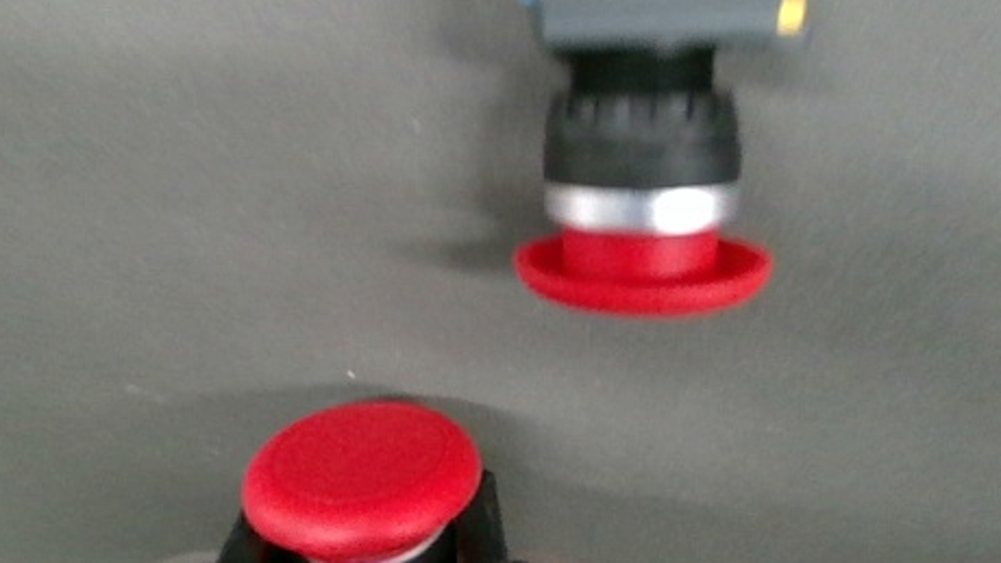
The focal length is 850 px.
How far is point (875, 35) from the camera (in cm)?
13.8
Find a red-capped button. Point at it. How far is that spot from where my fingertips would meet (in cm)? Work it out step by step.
Where the fingertips would meet: at (378, 556), depth: about 16.4 cm
Red-capped button: at (353, 488), depth: about 13.1 cm
Ahead = object depth - fingertip depth = 13.1 - 16.4 = -3.3 cm
Right of the fingertips: about -0.2 cm
Down from the fingertips: about -2.3 cm
Total distance = sqrt(ahead^2 + right^2 + down^2) = sqrt((-3.3)^2 + (-0.2)^2 + (-2.3)^2) = 4.0 cm
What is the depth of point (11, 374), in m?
0.169
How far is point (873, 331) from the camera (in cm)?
15.2
